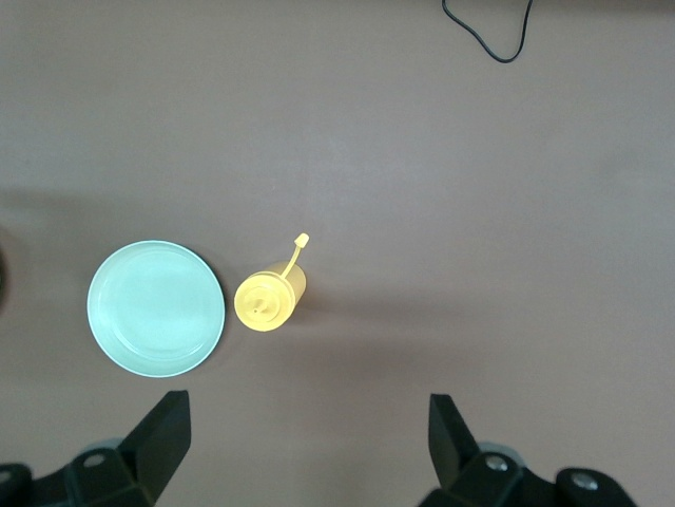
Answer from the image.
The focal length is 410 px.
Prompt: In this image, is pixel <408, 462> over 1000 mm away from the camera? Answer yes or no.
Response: no

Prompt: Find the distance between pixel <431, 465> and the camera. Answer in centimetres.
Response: 61.8 cm

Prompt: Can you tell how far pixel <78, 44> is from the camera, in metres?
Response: 0.577 m

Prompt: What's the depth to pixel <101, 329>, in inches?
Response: 23.1 in

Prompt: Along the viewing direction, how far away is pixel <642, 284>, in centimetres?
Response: 59.4 cm

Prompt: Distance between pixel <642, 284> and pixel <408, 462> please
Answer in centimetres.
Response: 43.6 cm

